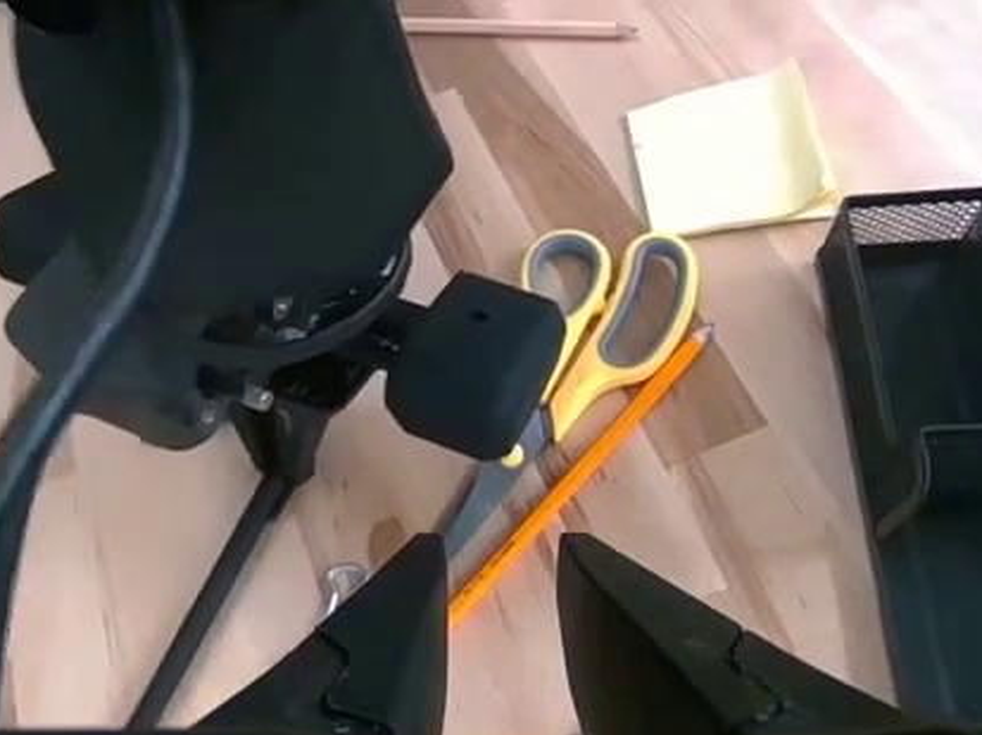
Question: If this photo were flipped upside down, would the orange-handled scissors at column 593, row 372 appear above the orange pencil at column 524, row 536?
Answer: No.

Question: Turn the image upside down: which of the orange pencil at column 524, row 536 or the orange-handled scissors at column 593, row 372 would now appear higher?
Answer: The orange pencil.

